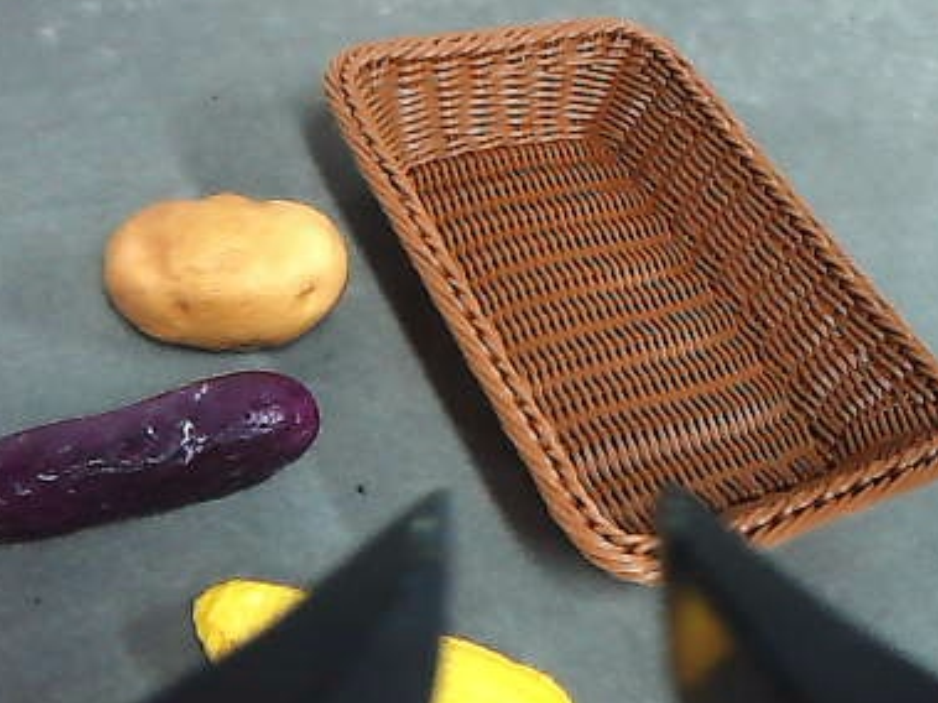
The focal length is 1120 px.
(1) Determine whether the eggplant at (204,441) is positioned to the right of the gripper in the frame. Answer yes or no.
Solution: no
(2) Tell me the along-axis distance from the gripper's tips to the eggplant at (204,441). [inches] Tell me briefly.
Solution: 9.5 inches forward.
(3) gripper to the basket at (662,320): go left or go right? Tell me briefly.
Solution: right
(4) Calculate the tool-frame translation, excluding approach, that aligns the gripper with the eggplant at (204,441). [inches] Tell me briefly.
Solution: Go 4.9 inches left and 4.6 inches down.
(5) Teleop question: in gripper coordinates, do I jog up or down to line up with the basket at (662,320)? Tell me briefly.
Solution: It's down.
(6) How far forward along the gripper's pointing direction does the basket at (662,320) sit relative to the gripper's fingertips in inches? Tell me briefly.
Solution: That'd be 15.1 inches.
